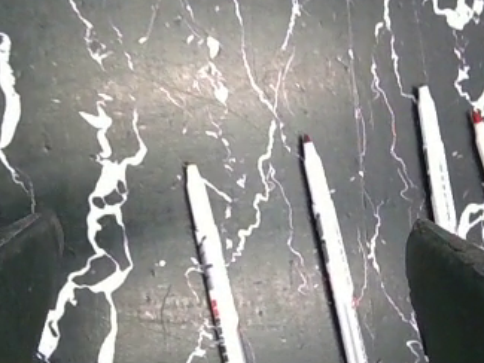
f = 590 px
Tell me if the fingertips are on the left or right side of the pink-tipped pen at (x=337, y=270) as seen in the image.
Left
Would advancing the gripper 2.8 cm along its pointing direction leave the fingertips short of the point level with the pink-tipped pen at (x=337, y=270)?
Yes
In camera-relative terms, what left/right, up/down and forward/back movement carries the yellow-tipped pen at (x=221, y=301) to the position of the pink-tipped pen at (x=337, y=270)? Give it in centimeters.
5.4 cm to the right / 1.1 cm up / 1.5 cm forward
